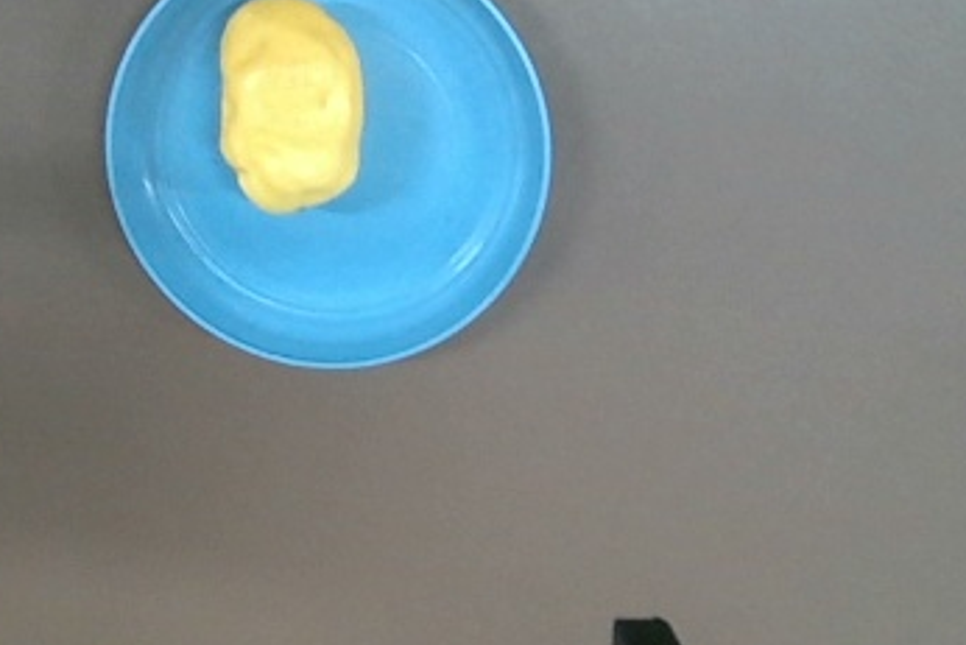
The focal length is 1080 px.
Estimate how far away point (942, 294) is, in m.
0.491
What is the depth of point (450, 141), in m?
0.487
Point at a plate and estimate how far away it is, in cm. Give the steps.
Pixel: (355, 283)
Edge pixels: (107, 147), (548, 147)
Span in the image = 548 - 107 = 441 px
Physical span ≈ 19.7 cm
Depth = focal length · physical span / span in the image = 1080 · 19.7 / 441 = 48.2 cm
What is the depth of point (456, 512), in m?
0.543
